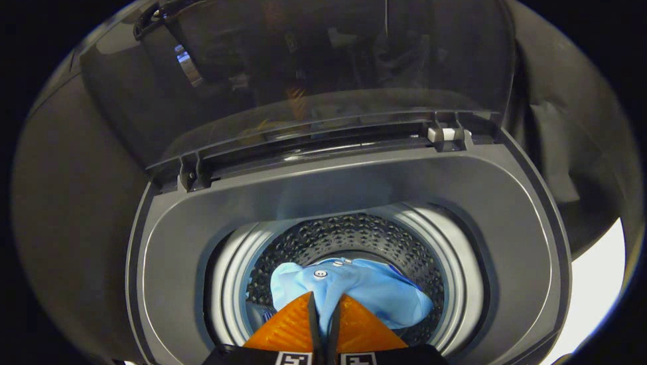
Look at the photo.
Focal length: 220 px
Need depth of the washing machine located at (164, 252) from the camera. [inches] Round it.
6

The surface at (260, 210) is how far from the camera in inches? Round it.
7

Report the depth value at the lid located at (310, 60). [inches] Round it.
5

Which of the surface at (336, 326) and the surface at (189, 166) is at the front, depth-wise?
surface at (336, 326)

